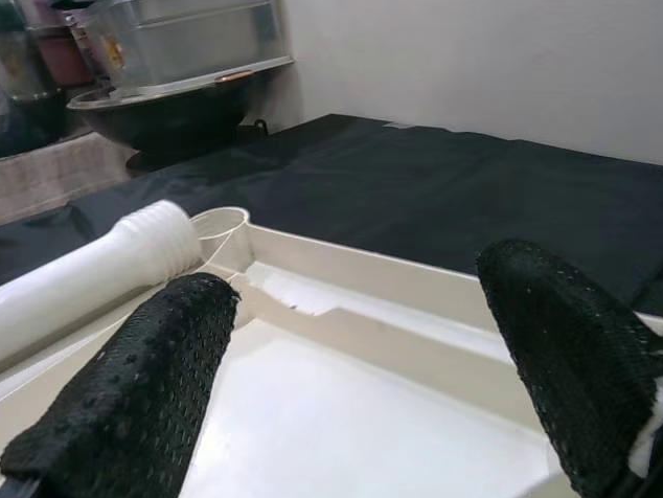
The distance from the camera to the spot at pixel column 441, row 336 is 9.3 in.
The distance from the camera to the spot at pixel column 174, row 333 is 2.8 in.
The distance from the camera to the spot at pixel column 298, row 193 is 17.6 in.
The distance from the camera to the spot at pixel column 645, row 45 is 14.9 in.
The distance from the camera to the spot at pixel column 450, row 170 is 17.6 in.
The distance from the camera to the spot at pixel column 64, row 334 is 10.1 in.
